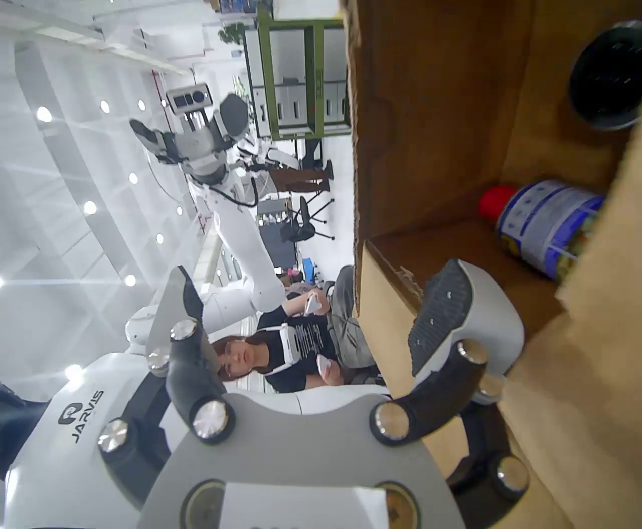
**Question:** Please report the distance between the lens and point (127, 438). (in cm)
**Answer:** About 6.1 cm.

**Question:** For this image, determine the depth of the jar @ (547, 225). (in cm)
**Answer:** About 15.0 cm.

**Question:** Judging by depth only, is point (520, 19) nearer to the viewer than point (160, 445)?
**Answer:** No.

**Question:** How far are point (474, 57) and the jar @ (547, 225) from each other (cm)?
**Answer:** About 15.2 cm.

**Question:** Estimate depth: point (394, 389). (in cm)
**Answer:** About 22.6 cm.

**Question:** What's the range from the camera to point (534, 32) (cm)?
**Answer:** About 17.3 cm.

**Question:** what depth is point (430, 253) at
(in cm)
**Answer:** About 21.7 cm.

